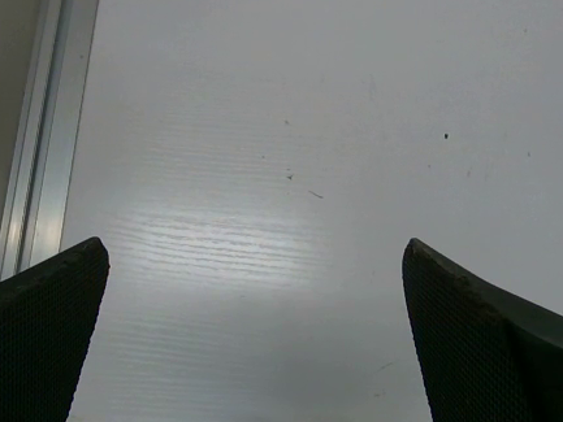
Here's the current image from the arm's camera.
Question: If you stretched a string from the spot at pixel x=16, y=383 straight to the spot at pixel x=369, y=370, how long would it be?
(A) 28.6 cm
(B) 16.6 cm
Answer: A

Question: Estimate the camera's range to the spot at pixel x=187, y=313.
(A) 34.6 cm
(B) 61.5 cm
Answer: A

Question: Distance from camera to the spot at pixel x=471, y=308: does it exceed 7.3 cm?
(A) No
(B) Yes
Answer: B

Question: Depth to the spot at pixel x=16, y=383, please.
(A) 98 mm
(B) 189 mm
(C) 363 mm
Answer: A

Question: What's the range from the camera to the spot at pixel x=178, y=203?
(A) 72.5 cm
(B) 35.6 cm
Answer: B

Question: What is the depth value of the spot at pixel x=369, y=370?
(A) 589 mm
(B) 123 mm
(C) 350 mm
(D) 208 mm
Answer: C

